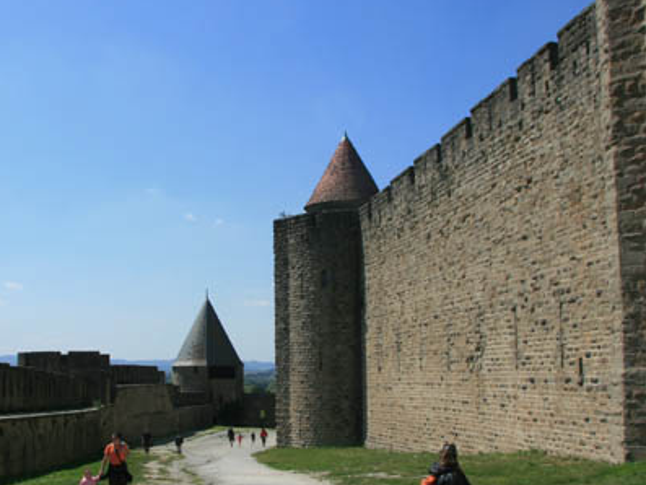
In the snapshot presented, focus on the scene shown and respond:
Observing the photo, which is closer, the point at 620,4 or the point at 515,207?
the point at 620,4

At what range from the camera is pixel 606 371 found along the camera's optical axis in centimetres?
1449

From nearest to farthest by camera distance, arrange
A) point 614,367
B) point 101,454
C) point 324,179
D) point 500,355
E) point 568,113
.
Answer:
point 614,367 → point 568,113 → point 500,355 → point 101,454 → point 324,179

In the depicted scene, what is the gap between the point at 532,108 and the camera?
1771 cm

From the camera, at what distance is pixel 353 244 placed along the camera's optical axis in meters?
31.6

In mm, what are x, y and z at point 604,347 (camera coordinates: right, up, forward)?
(4887, -1844, 14662)

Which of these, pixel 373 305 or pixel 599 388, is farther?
pixel 373 305

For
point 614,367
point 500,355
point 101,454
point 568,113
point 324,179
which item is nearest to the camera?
point 614,367

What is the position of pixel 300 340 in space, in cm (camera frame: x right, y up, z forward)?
(-90, -384, 3196)

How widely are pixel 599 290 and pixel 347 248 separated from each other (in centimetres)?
1712

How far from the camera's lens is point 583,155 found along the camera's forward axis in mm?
15659

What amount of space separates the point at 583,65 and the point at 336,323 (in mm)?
17731

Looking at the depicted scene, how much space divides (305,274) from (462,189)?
11412 mm

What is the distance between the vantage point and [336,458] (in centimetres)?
2237

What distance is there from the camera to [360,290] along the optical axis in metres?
31.2

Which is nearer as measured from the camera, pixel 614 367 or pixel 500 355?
pixel 614 367

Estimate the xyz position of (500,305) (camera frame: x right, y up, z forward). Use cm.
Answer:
(408, -147, 1936)

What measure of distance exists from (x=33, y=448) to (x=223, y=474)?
4739mm

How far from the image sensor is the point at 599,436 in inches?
566

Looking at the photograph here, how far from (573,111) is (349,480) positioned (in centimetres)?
808

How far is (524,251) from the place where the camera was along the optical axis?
59.6ft

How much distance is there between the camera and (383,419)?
28.1 m

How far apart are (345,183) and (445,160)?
16.0m
